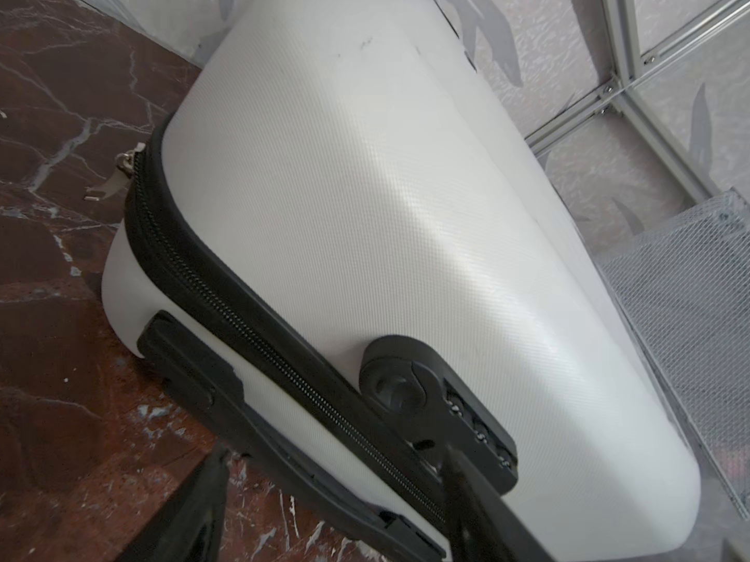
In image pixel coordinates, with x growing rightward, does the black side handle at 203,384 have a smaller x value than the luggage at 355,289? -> Yes.
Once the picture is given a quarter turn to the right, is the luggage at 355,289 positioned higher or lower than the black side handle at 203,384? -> Lower.
